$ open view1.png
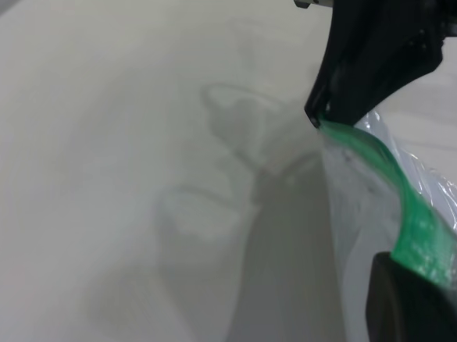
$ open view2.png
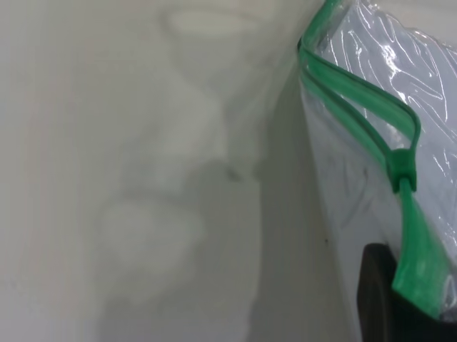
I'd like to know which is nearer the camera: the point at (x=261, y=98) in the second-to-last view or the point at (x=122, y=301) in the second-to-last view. The point at (x=122, y=301) in the second-to-last view
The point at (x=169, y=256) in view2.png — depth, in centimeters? 21.5 cm
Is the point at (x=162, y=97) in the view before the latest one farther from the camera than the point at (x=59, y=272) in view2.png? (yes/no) Yes
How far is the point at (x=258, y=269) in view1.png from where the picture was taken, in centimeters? 28.2 cm
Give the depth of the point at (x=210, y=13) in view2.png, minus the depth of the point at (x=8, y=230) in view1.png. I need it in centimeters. 6.0 cm
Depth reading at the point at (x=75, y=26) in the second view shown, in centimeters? 29.1 cm
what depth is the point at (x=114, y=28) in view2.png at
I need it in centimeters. 29.6 cm
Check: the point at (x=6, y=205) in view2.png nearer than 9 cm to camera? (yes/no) No
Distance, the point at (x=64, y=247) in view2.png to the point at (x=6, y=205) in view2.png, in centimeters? 3.7 cm
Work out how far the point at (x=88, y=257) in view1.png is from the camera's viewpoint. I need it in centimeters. 25.8 cm
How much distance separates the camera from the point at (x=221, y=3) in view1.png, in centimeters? 47.1 cm
